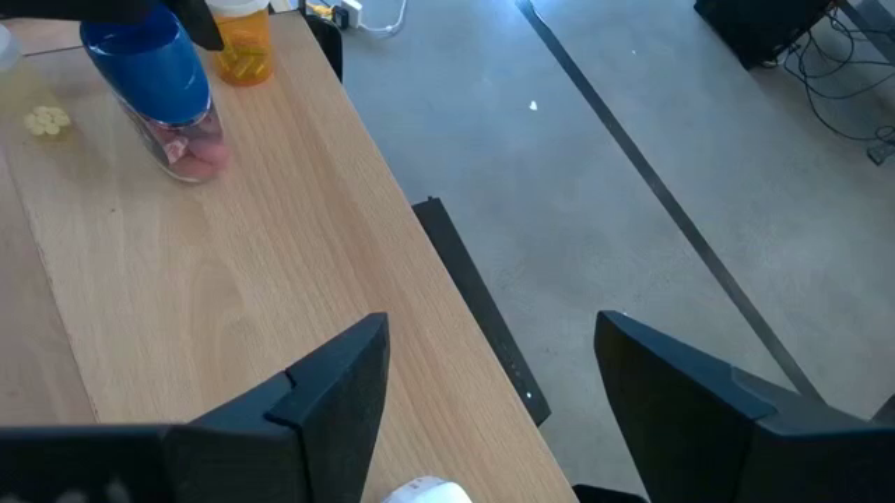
Relative to the blue-lidded jar, the gripper is on the right.
Centring the white lid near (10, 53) horizontally in the photo means moving it to the right.
